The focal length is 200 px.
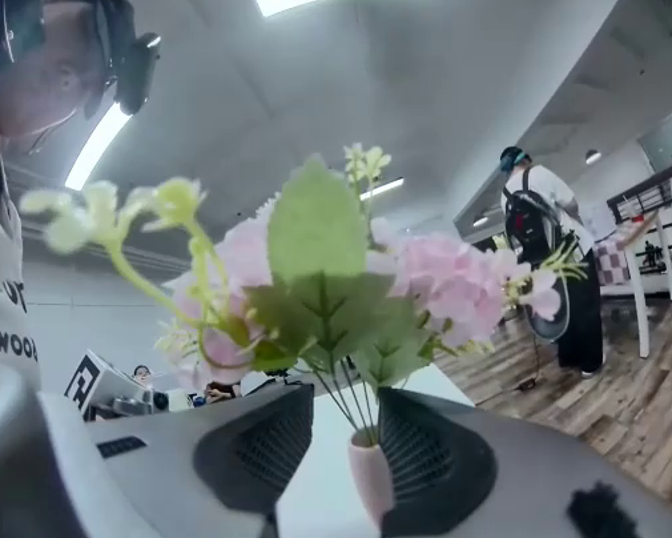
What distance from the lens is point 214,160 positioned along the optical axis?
2822mm

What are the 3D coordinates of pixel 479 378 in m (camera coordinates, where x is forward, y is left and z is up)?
(1.409, -1.303, -0.984)

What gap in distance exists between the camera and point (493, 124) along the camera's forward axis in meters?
2.07

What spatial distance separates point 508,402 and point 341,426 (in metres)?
1.40

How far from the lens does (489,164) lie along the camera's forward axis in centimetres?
256.2

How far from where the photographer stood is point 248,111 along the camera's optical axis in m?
2.31

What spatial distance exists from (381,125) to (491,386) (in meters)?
4.08

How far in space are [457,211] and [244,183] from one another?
4513 millimetres

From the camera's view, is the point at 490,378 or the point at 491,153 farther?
the point at 491,153

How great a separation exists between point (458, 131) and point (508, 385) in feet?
12.59

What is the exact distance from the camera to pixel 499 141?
2128mm

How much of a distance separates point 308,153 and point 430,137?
2516 millimetres

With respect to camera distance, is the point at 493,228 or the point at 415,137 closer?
the point at 415,137

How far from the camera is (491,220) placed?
550.6cm

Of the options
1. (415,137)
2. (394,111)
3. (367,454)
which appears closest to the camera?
(367,454)

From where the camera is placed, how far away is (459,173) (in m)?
3.42

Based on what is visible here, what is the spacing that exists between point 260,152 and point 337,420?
12.241 feet

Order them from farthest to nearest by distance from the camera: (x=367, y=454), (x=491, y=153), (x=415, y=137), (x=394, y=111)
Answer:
(x=415, y=137)
(x=394, y=111)
(x=491, y=153)
(x=367, y=454)

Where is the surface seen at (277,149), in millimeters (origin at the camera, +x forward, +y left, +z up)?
(3127, 997, 2015)

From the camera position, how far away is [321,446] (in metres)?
0.32

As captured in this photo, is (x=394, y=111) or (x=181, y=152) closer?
(x=181, y=152)

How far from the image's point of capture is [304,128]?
289.7cm

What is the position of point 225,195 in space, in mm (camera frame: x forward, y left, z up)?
(3608, 2150, 1458)
